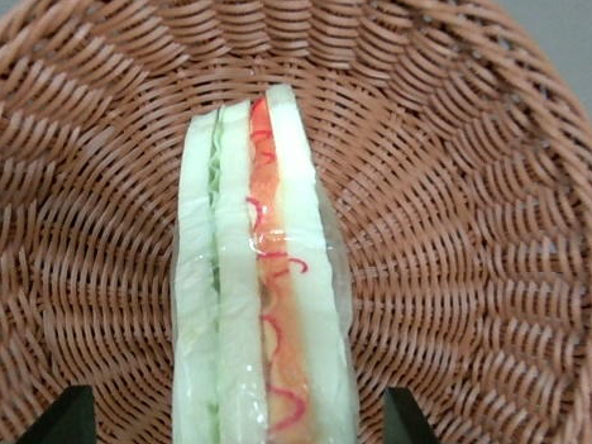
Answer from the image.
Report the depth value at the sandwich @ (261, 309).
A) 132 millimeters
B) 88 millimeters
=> A) 132 millimeters
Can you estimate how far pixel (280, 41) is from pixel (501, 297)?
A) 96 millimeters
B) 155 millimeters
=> B) 155 millimeters
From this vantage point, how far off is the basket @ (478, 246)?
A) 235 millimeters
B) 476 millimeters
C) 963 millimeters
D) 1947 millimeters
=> A) 235 millimeters
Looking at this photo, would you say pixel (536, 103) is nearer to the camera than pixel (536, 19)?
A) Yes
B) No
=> A) Yes
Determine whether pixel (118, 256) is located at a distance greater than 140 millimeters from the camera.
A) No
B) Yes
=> B) Yes
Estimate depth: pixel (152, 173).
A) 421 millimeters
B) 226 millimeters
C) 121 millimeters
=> B) 226 millimeters
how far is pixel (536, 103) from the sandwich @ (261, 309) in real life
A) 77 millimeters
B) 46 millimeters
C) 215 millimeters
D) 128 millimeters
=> D) 128 millimeters
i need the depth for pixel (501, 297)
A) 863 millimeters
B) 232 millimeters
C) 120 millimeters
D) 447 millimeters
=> B) 232 millimeters
